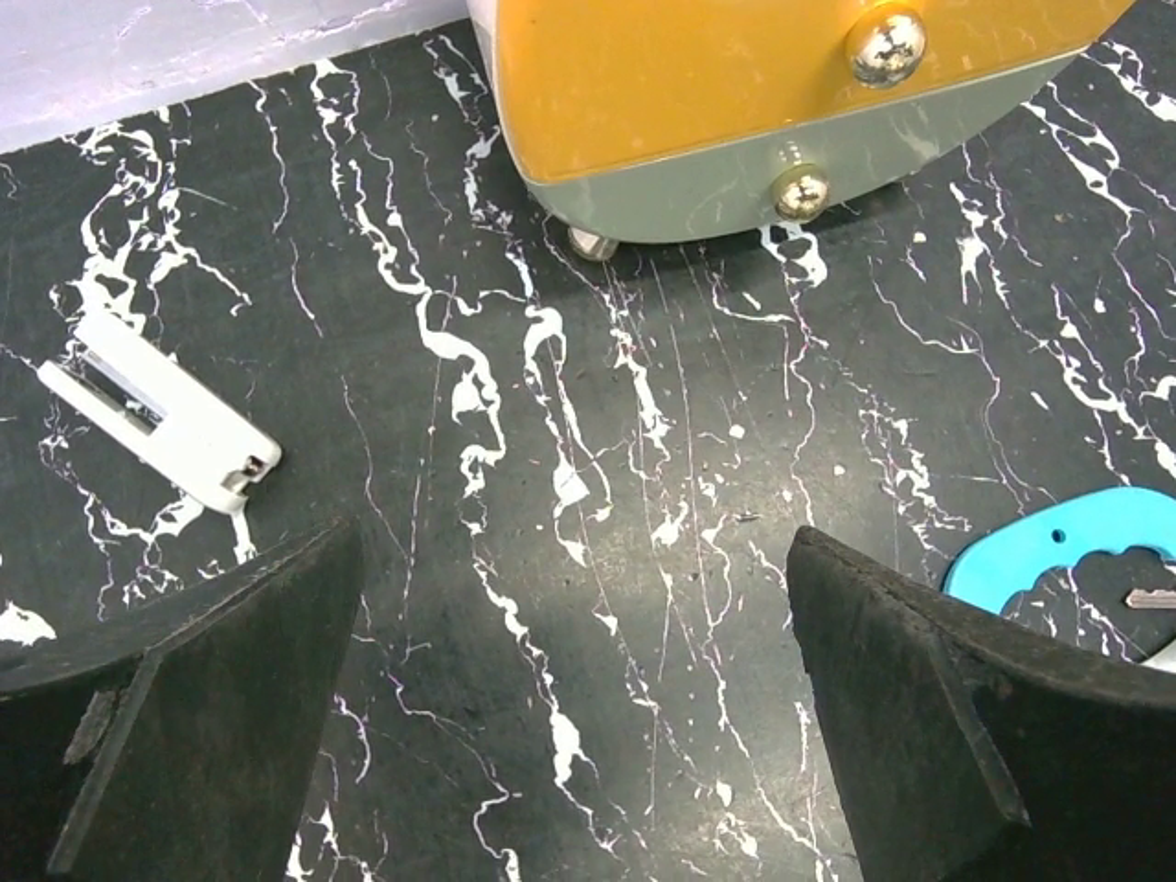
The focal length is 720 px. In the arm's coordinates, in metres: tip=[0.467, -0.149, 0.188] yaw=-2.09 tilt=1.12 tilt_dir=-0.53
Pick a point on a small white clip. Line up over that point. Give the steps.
Small white clip: at (193, 440)
Where the gripper would land: (561, 585)
Offset right in the image: about -0.153 m
Offset up in the image: about 0.056 m
Image right, in the arm's axes = (cos(yaw), sin(yaw)) = (cos(-2.09), sin(-2.09)) = (-0.496, -0.868)
Image up, in the arm's axes = (-sin(yaw), cos(yaw)) = (0.868, -0.496)
Move = offset right * image right + offset up * image up = -0.153 * (-0.496, -0.868) + 0.056 * (0.868, -0.496) = (0.124, 0.105) m
New position = tip + move = (0.467, -0.149) + (0.124, 0.105) = (0.591, -0.044) m
Distance to move = sqrt(0.124^2 + 0.105^2) = 0.162 m
Already lined up (within 0.02 m)? 0.162 >= 0.02, so no
